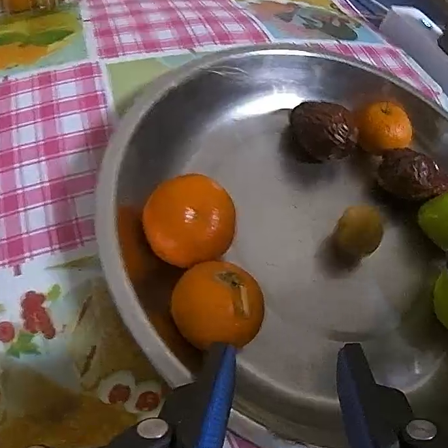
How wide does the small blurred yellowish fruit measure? 2.4 cm
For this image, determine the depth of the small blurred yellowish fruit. 19.6 cm
